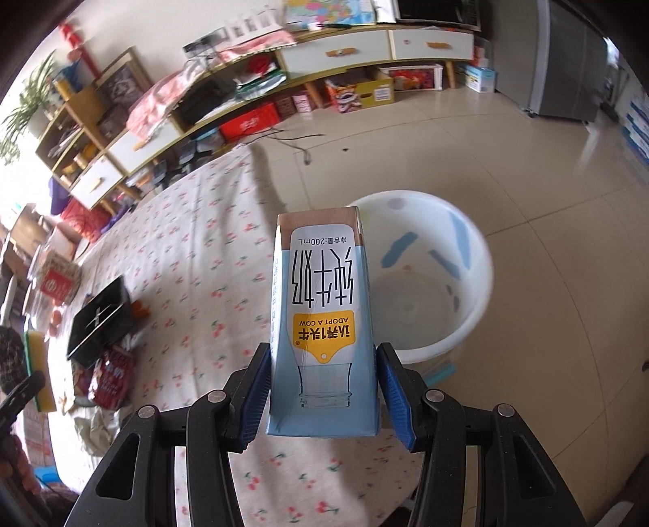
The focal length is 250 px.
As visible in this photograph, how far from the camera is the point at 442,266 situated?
0.331 m

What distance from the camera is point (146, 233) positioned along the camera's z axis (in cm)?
35.0

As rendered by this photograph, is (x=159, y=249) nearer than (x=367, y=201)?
No

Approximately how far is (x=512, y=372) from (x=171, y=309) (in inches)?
24.65

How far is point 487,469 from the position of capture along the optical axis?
46 millimetres

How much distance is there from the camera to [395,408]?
8.0cm

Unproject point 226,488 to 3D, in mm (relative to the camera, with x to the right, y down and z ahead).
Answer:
(-23, 47, 40)

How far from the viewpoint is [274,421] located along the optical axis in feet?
0.307

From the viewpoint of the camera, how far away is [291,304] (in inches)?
4.38

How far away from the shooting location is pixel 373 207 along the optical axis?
281 mm

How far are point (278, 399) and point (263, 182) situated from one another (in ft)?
1.067

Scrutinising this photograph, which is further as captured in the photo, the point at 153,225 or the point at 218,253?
the point at 153,225

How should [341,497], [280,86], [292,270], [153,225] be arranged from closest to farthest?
[292,270], [341,497], [153,225], [280,86]

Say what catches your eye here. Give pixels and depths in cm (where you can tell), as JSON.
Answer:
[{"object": "black tray", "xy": [101, 320]}, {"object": "light blue milk carton", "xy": [322, 320], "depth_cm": 10.7}, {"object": "white bin", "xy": [429, 279], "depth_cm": 37.7}]

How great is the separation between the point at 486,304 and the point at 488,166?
733 mm

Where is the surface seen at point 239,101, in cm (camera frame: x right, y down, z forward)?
(-36.8, -78.1, 80.3)

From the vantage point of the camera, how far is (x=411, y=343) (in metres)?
0.356

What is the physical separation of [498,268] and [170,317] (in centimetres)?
66.1
